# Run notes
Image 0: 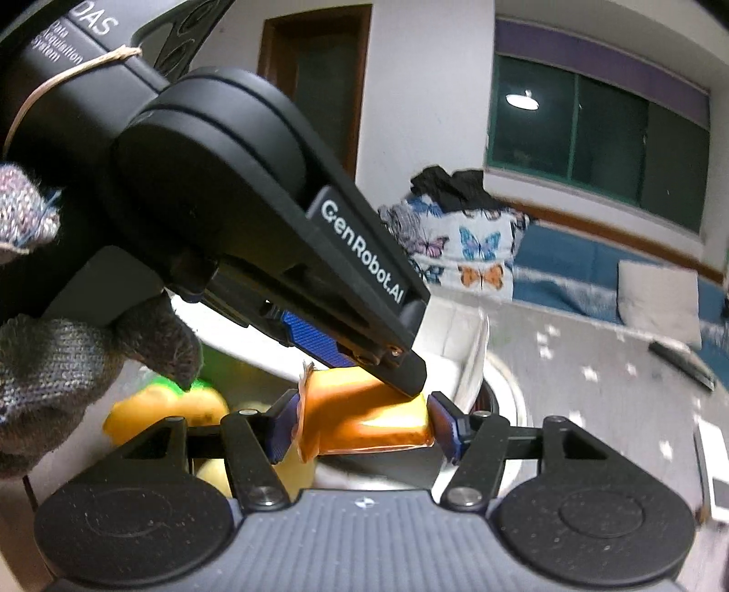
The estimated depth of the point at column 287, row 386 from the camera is 22.7 cm.
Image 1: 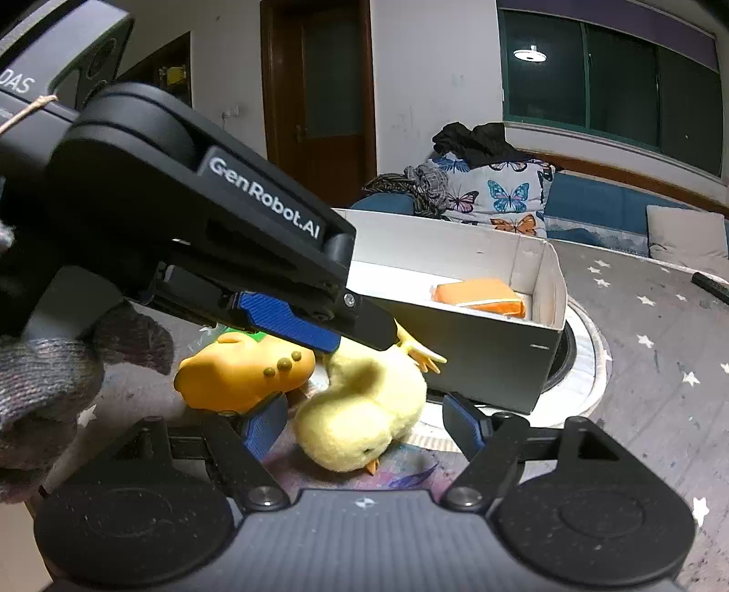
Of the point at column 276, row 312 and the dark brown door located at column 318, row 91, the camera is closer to the point at column 276, row 312.
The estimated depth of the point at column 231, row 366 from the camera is 19.9 cm.
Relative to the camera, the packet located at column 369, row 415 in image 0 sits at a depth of 13.2 cm.
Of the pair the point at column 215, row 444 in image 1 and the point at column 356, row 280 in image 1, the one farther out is the point at column 356, row 280 in image 1.
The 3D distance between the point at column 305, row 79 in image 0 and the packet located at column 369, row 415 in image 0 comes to 272.3 cm.
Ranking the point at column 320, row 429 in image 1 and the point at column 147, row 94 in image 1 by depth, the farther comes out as the point at column 320, row 429 in image 1.
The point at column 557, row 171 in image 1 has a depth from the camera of 150.0 cm.
